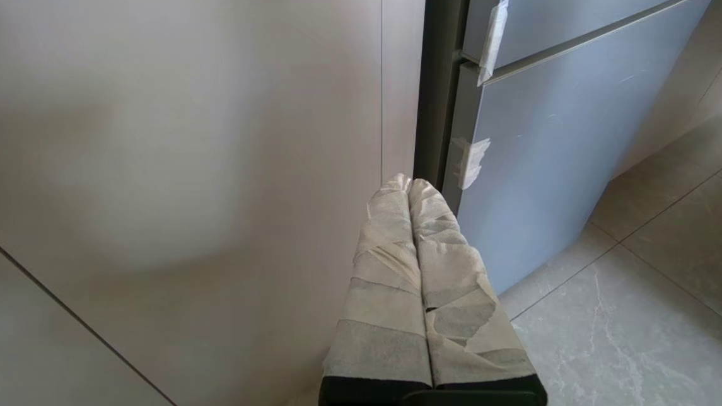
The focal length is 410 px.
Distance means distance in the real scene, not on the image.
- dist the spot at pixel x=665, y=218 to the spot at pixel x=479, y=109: 118.4 centimeters
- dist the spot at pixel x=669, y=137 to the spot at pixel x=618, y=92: 94.7 centimeters
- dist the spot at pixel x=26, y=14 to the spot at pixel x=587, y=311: 129.8 centimeters
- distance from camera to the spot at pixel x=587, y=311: 113.9 centimeters
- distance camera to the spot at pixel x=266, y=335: 75.2 centimeters
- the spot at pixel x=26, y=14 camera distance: 30.4 centimeters
